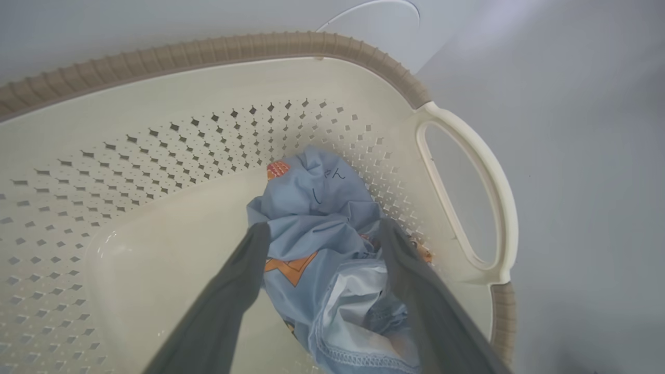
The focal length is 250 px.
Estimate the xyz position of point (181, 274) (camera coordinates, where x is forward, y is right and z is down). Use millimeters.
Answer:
(242, -145, 72)

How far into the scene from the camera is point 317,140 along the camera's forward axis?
0.250 m

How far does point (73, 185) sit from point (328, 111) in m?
0.197

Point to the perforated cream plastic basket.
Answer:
(155, 151)

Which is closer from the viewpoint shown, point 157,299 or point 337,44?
point 337,44

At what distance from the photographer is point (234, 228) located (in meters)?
0.258

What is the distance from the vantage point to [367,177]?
25.8cm

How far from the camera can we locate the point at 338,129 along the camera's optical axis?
0.233 metres

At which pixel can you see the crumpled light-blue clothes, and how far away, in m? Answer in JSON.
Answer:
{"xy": [317, 199], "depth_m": 0.190}

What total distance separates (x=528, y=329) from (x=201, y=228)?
413mm

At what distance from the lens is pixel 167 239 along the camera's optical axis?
9.61 inches

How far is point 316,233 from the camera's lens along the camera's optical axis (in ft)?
0.512

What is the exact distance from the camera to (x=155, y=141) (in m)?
0.186

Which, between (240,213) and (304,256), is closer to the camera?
(304,256)

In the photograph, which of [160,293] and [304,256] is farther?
[160,293]

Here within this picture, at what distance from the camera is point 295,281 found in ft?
0.496

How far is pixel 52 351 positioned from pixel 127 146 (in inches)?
5.49

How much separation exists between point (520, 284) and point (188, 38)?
437 millimetres

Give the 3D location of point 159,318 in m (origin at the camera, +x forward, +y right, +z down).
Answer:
(0.231, -0.160, 0.110)
